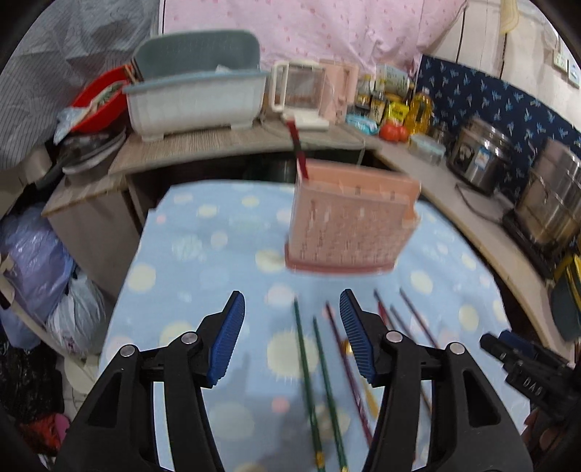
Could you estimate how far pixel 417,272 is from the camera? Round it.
About 35cm.
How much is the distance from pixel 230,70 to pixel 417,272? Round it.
Somewhere around 78cm.
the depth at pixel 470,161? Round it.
Somewhere near 58cm.
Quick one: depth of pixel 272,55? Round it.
About 64cm from the camera.
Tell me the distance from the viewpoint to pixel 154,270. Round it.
29cm from the camera.
